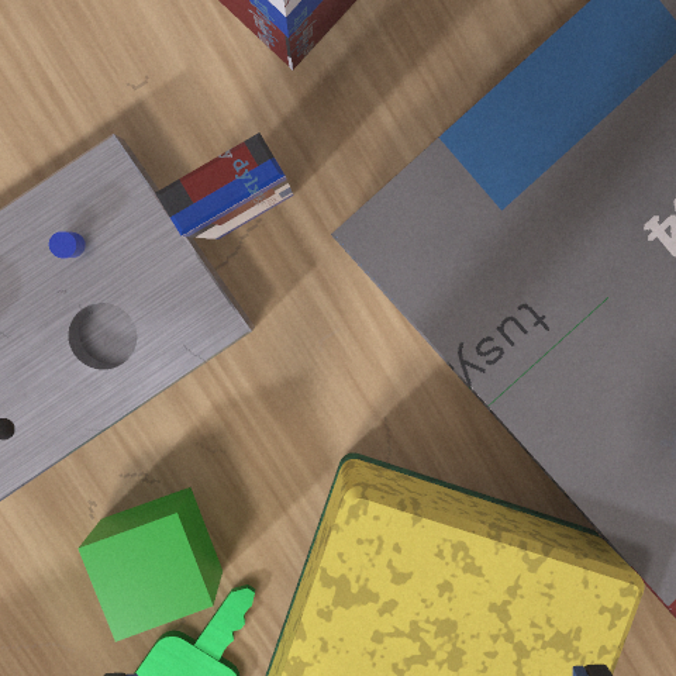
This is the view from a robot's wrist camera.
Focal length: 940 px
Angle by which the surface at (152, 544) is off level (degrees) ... 0
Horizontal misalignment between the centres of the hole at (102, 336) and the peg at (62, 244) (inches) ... 0.8
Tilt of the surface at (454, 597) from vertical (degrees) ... 90
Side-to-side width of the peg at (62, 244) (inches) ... 0.2
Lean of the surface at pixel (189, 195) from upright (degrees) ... 90
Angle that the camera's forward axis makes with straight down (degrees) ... 6
